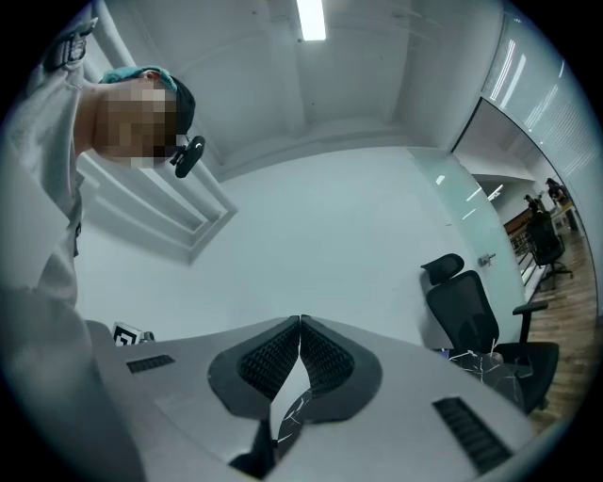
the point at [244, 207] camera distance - 48.3 in.
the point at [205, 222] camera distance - 48.4 in.
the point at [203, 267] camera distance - 41.2 in.
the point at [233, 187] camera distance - 53.7 in.
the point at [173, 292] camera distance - 33.9 in.
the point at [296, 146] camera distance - 67.5 in.
